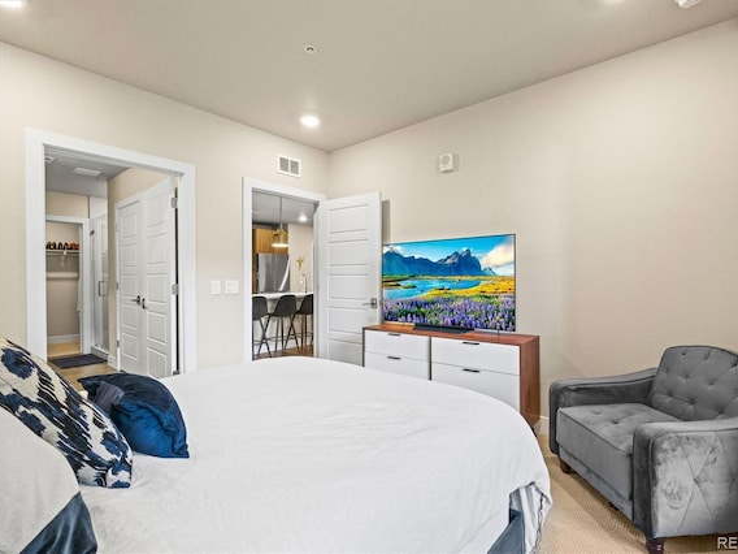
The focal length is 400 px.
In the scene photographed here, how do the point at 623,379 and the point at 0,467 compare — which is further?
the point at 623,379

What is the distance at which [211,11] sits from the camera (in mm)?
2334

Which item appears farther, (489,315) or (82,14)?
(489,315)

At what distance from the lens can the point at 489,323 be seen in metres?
3.25

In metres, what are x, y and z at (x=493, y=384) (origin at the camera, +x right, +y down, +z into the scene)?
(0.93, 0.80, 2.96)

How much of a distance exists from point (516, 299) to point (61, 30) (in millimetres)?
3569

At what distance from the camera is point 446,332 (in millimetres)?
3379

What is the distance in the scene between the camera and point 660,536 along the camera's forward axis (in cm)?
167

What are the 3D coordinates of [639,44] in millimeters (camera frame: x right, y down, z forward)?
(1808, -1545, 2608)

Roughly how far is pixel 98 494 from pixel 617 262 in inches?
120

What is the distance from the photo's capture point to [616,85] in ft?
9.11

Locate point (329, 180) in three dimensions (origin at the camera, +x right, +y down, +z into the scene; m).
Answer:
(-0.46, -1.14, 4.76)

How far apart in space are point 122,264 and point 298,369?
12.1ft

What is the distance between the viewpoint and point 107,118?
10.2 feet

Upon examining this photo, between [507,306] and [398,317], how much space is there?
1078mm

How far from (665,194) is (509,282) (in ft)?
3.85

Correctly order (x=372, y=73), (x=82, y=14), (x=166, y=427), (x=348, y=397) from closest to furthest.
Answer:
(x=166, y=427) → (x=348, y=397) → (x=82, y=14) → (x=372, y=73)

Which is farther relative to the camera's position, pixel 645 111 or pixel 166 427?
pixel 645 111

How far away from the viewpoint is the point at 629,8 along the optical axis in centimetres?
225

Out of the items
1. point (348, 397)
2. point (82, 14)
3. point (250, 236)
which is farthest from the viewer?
point (250, 236)

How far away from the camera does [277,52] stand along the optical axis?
2.74 meters

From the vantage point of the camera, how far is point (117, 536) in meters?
0.87

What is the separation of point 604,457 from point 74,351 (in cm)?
758
